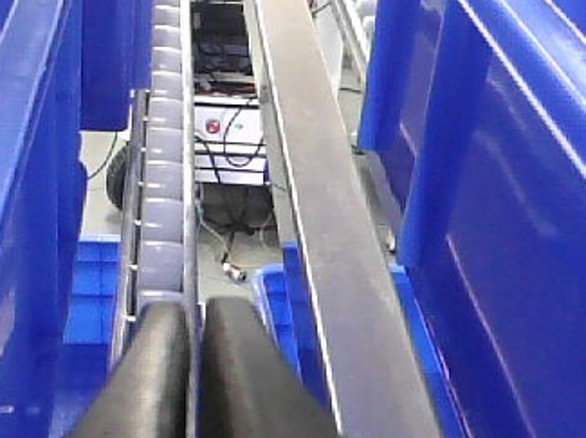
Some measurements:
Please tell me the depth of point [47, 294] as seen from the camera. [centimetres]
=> 31.2 cm
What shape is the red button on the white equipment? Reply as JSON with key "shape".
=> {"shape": "round"}
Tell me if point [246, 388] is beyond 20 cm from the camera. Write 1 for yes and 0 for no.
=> 0
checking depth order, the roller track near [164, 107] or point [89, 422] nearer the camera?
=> Point [89, 422]
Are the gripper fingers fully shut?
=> No, slightly apart
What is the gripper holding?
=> Nothing
